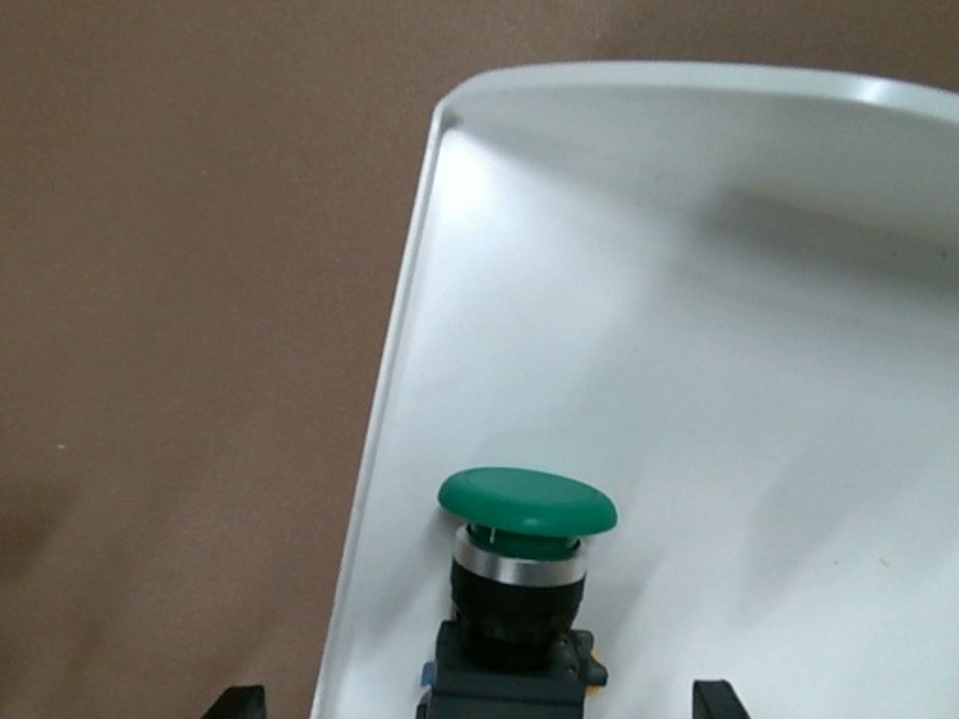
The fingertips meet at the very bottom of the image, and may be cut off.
- sideways and vertical correction to aim the gripper at the green-capped push button? Answer in m. Round it. Format: JSON Positive means left and down.
- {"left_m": -0.01, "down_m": -0.04}
- How far does the camera sit from the green-capped push button? Answer in m. Round it. Format: JSON
- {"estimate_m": 0.19}
